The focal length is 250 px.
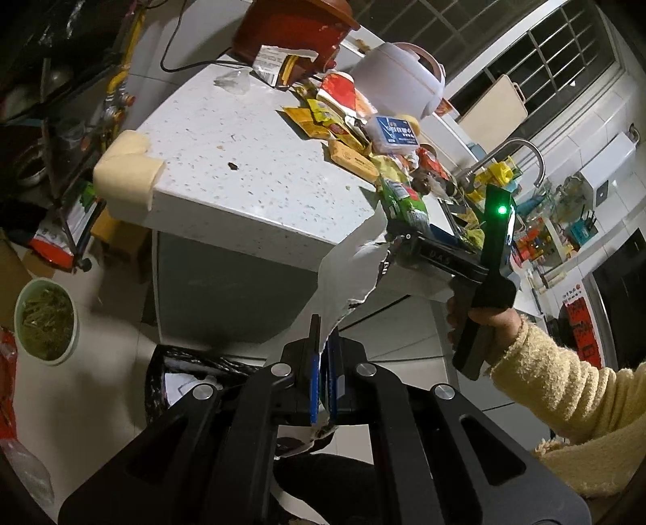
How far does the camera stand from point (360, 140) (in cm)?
34.1

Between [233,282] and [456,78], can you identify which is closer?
[233,282]

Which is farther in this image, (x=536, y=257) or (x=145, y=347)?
(x=536, y=257)

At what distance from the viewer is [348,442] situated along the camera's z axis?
2.800 feet

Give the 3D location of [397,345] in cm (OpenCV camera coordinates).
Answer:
(25.0, 28.5, 79.5)

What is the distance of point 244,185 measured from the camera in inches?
7.35

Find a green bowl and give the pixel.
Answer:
(47,321)

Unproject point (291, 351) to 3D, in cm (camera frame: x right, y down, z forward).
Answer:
(-1.3, 3.5, 9.3)

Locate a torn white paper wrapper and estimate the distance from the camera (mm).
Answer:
[347,263], 107 mm

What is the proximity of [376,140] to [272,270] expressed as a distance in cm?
24.8

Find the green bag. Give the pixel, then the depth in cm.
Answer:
(404, 202), 27.3 cm

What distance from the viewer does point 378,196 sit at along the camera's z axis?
0.313 metres

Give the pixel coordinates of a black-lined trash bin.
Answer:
(178, 376)

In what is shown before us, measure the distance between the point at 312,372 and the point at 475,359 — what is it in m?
0.235

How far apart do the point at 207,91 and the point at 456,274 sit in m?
0.347

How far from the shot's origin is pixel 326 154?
0.291 m

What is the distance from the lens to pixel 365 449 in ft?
2.862

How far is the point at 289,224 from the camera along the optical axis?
0.194 meters

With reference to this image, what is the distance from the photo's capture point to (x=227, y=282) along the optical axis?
0.308 metres

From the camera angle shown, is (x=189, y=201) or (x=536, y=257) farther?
(x=536, y=257)

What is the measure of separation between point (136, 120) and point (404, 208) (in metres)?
0.805
